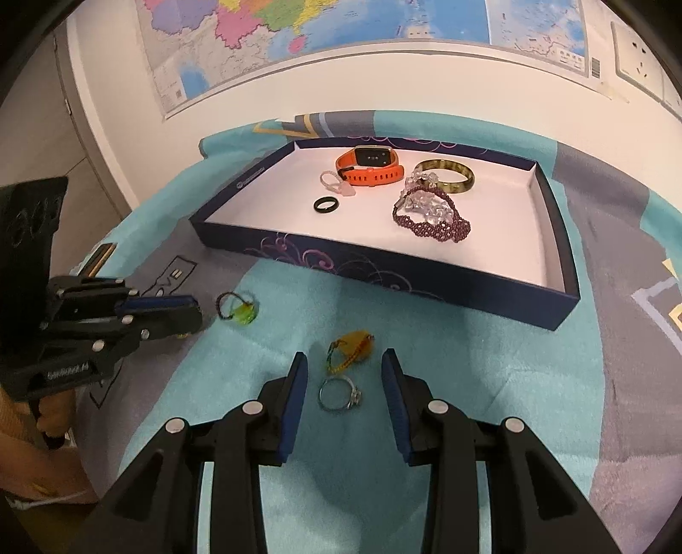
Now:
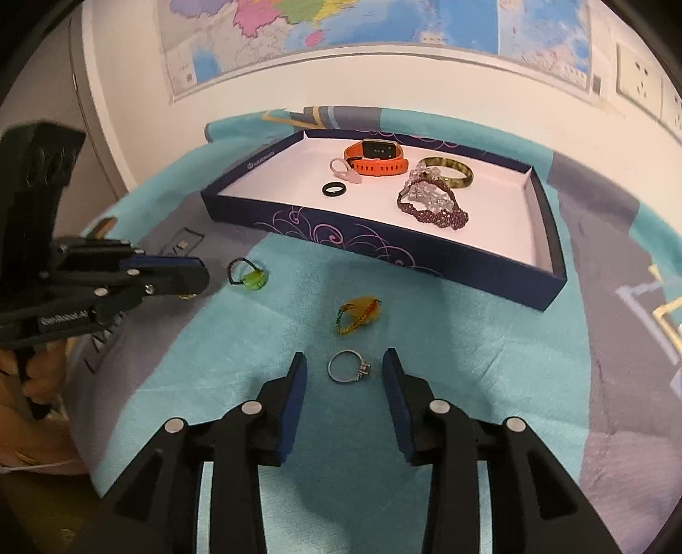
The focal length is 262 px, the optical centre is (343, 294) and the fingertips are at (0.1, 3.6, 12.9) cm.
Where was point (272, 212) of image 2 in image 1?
[259, 238]
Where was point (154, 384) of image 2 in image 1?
[154, 421]
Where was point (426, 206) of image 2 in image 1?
[424, 217]
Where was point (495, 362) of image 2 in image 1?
[500, 395]
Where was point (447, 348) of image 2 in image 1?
[446, 382]
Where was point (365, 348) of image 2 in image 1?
[358, 382]
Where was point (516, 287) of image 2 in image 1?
[524, 308]
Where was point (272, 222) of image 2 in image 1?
[261, 248]
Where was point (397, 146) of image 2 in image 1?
[392, 152]
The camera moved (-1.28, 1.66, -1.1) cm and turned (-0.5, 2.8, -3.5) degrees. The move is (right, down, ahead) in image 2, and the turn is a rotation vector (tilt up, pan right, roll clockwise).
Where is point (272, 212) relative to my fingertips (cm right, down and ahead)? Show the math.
Same point in image 1: (259, 238)
Lens distortion: small
Without the rotation = (259, 238) rotated by (0.5, -2.8, 3.5) degrees = (248, 229)
Parallax in x = 248 - 272 = -24 px
Pixels from centre = 248 - 343 = -95 px
Depth = (focal length × move right - pixels from centre × move ahead) / parallax = (262 × (-1.28) - (-95) × (-1.1)) / (-24) = (-335.36 - 104.5) / (-24) = -439.86 / (-24) = 18.3 cm
Right of the camera ≈ -5.3 cm
Down from the camera ≈ -6.1 cm
Offset = (right, down, depth) - fingertips = (-5.3, -6.1, 18.3) - (0.1, 3.6, 12.9) = (-5.4, -9.7, 5.4) cm
Is that point where the fingertips would close? no
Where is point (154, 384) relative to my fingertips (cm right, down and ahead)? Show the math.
Same point in image 1: (154, 421)
Lens distortion: too large to triangulate
Estimated depth ≈ 12.5 cm
Right of the camera ≈ -11.8 cm
Down from the camera ≈ 5.6 cm
Offset = (right, down, depth) - fingertips = (-11.8, 5.6, 12.5) - (0.1, 3.6, 12.9) = (-11.9, 2.0, -0.4) cm
Is that point where the fingertips would close? no
